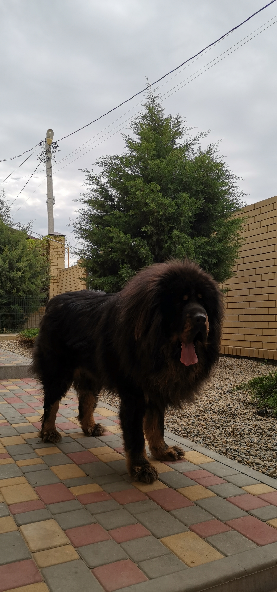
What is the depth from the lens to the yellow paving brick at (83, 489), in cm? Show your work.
Edges: (71, 492), (100, 486)
Physical span across the line of sight: about 18.7 cm
Apparent span = sqrt((100 - 71)^2 + (492 - 486)^2) = 30 px
Focal length: about 400 px
Depth = focal length * physical span / apparent span = 400 * 18.7 / 30 = 249.3 cm
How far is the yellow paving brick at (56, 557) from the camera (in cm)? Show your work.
Edges: (35, 561), (76, 551)
Physical span across the line of sight: about 18.5 cm
Apparent span = sqrt((76 - 35)^2 + (561 - 551)^2) = 42 px
Depth = focal length * physical span / apparent span = 400 * 18.5 / 42 = 176.2 cm
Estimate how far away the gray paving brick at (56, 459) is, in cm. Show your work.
Edges: (41, 456), (71, 461)
Physical span across the line of sight: about 23.3 cm
Apparent span = sqrt((71 - 41)^2 + (461 - 456)^2) = 30 px
Depth = focal length * physical span / apparent span = 400 * 23.3 / 30 = 310.7 cm
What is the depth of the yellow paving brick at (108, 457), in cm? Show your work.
Edges: (97, 456), (123, 459)
Physical span across the line of sight: about 20.4 cm
Apparent span = sqrt((123 - 97)^2 + (459 - 456)^2) = 26 px
Depth = focal length * physical span / apparent span = 400 * 20.4 / 26 = 313.8 cm
